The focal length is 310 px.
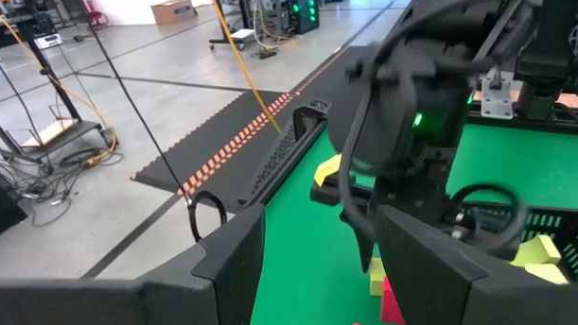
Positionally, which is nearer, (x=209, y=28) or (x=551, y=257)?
(x=551, y=257)

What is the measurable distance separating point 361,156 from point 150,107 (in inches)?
124.50

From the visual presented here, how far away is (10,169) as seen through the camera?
232.0cm

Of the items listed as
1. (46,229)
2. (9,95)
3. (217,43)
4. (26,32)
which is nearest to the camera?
(46,229)

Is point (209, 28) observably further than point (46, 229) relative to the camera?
Yes

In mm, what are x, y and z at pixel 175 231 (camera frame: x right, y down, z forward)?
(-591, 362, 1593)

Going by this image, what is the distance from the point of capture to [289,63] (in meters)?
3.49

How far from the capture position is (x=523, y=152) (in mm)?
487

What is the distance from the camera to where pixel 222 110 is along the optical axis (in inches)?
107.42

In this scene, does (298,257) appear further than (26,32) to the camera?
No

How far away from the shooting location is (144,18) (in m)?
5.93

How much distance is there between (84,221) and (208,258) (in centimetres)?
210.9

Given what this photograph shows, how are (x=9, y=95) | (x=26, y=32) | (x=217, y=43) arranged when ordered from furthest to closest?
(x=217, y=43)
(x=9, y=95)
(x=26, y=32)

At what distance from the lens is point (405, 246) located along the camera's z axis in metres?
0.08

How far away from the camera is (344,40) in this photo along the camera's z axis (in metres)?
3.94

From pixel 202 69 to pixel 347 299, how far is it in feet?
12.41

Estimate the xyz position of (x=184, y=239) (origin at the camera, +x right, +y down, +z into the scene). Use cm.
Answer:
(-52.5, 38.9, 154.3)

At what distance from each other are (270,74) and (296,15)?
163.9 centimetres

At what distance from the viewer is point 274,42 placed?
4.25m

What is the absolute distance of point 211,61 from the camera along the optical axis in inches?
154.55

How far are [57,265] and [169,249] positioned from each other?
1.943 feet

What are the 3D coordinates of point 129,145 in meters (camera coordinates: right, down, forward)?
(-1.269, -0.131, 2.441)

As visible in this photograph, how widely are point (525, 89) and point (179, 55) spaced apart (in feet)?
14.76
